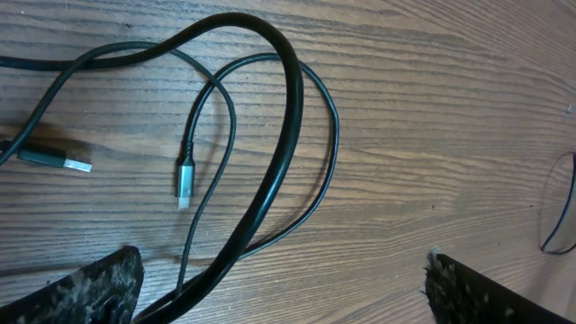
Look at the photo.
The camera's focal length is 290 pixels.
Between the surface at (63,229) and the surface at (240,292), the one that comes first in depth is the surface at (63,229).
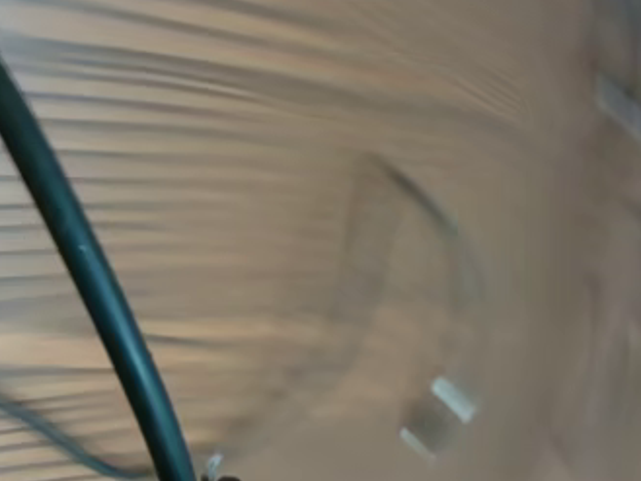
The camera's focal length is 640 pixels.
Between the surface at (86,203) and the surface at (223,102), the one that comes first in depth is the surface at (86,203).
